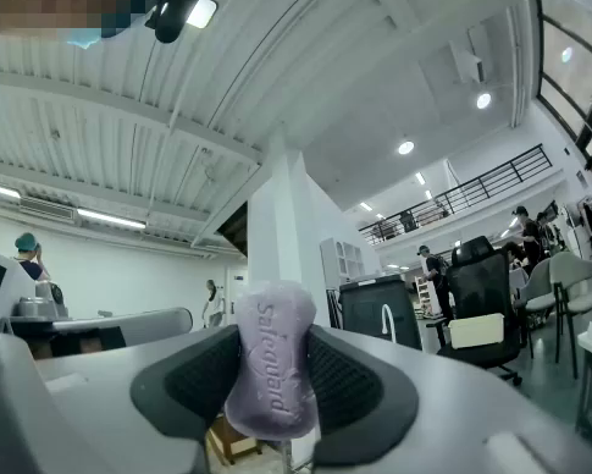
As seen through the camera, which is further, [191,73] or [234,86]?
[234,86]

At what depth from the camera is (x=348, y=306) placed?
4.479 feet

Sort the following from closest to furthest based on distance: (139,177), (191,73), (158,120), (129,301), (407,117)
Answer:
(191,73), (158,120), (139,177), (129,301), (407,117)

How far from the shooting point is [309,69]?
1175 millimetres

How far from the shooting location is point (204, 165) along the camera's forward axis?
6.535 ft

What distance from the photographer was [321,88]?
4.319ft

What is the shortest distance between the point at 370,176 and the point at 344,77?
539.6 centimetres

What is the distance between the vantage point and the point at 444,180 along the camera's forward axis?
485.6 cm

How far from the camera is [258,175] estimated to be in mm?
1967

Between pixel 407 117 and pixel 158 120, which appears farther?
pixel 407 117

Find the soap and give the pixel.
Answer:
(272, 343)

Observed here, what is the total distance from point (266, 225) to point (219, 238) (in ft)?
6.10

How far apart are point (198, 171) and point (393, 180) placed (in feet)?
19.95

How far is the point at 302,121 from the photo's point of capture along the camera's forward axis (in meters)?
1.45

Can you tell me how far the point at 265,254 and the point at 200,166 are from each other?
133.5 cm

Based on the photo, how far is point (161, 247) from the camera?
3.33m

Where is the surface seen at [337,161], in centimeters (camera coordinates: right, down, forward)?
(132.6, -235.7, 556.1)

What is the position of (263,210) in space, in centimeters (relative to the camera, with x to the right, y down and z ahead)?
(-40.2, -32.3, 222.2)
